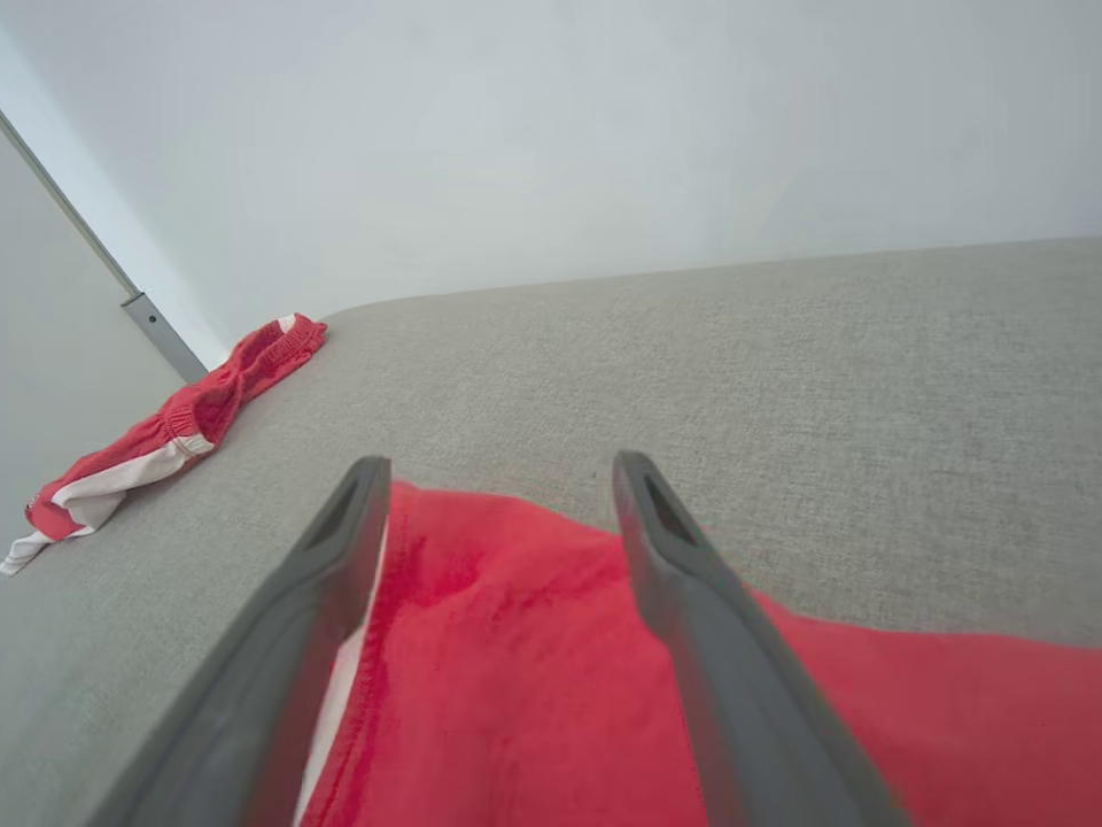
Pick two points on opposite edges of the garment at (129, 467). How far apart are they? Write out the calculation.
True span ≈ 30.5 cm
Opposite edges: (3, 560), (323, 324)
Apparent span = √((323 − 3)² + (560 − 324)²) = 398 px
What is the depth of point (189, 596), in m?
0.274
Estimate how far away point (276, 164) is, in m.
0.707
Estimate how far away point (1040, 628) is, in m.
0.129
